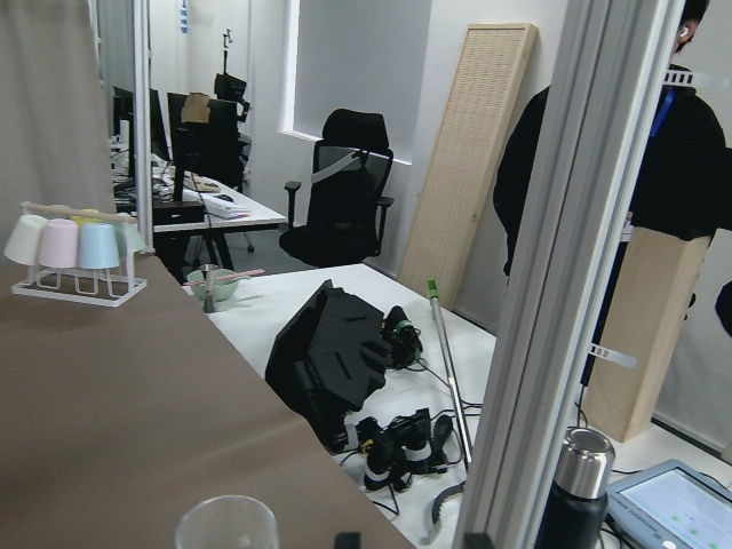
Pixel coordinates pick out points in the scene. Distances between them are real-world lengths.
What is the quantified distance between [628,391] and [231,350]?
777 mm

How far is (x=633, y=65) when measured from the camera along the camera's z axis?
1.016ft

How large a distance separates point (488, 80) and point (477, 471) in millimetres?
2454

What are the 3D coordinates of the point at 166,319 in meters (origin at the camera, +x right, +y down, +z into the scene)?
(-0.411, 0.096, 1.082)

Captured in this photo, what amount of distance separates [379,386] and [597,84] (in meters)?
0.677

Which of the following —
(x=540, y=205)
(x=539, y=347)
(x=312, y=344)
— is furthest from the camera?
(x=312, y=344)

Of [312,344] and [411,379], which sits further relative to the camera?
[411,379]

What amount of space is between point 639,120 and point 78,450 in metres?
0.746

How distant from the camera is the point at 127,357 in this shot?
0.932m

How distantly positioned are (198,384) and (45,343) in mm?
320

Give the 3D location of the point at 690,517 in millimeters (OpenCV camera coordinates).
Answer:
(494, 375, 805)

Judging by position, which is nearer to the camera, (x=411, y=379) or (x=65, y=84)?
(x=411, y=379)

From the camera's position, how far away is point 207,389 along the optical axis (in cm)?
85.9

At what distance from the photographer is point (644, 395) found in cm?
105.0

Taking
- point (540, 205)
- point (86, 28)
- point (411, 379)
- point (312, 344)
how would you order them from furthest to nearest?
point (86, 28), point (411, 379), point (312, 344), point (540, 205)

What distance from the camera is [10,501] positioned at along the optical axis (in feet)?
2.008

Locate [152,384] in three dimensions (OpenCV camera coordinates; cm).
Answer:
(-34.8, 18.2, 85.8)

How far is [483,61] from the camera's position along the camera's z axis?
8.516 ft

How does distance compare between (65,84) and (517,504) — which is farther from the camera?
(65,84)

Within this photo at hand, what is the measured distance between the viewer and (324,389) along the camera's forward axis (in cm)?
85.8

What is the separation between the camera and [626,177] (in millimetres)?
340

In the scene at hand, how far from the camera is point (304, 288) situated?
1.553 metres

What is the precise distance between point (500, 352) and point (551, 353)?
0.040m
